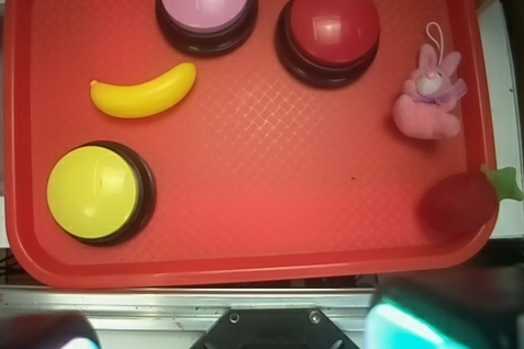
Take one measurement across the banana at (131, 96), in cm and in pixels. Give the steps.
Actual size: about 8.1 cm
Endpoints: (94, 104), (193, 84)
Apparent size = sqrt((193 - 94)^2 + (104 - 84)^2) = 101 px
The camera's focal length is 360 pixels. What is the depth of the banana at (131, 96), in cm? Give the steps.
Distance = focal length * actual size / apparent size = 360 * 8.1 / 101 = 28.9 cm
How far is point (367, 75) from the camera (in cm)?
31.1
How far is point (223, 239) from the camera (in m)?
0.305
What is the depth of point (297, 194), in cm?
30.7
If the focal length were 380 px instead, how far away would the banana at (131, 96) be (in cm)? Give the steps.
Distance = focal length * actual size / apparent size = 380 * 8.1 / 101 = 30.5 cm
